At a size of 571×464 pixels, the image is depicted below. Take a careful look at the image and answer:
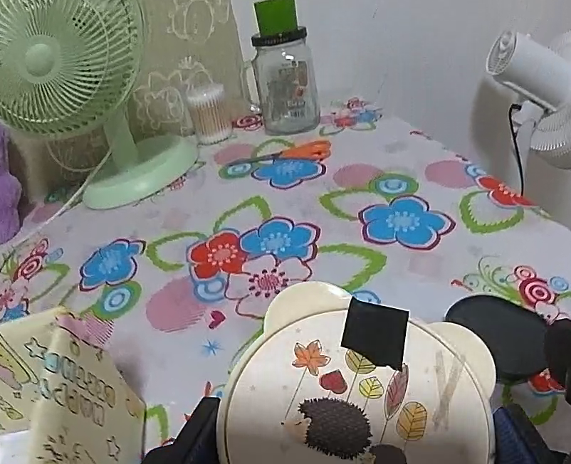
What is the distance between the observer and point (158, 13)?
0.582 metres

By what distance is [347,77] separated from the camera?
0.726 meters

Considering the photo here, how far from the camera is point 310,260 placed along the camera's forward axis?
0.361 metres

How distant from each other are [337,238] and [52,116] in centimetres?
33.7

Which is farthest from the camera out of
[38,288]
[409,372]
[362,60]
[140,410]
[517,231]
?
[362,60]

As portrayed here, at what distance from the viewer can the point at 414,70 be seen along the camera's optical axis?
0.753m

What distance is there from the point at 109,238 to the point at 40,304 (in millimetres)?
110

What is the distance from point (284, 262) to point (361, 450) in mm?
270

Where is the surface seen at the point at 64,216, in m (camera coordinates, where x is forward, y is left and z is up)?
(0.554, 0.307, 0.030)

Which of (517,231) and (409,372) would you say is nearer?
(409,372)

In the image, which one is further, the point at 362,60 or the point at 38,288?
the point at 362,60

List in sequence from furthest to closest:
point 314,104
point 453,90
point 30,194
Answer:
point 453,90
point 30,194
point 314,104

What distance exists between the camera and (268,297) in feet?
1.096

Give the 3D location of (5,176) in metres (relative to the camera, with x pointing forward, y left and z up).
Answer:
(0.542, 0.411, 0.094)

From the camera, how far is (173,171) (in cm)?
55.1

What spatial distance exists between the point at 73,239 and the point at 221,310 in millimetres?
266

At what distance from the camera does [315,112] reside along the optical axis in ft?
1.935

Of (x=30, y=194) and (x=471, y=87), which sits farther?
(x=471, y=87)

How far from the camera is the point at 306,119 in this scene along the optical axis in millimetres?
585

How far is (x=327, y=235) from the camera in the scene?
1.264 ft

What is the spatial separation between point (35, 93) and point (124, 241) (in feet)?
0.641

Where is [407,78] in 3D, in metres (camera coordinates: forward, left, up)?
(0.759, -0.215, 0.290)

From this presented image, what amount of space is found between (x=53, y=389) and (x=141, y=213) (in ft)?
1.137
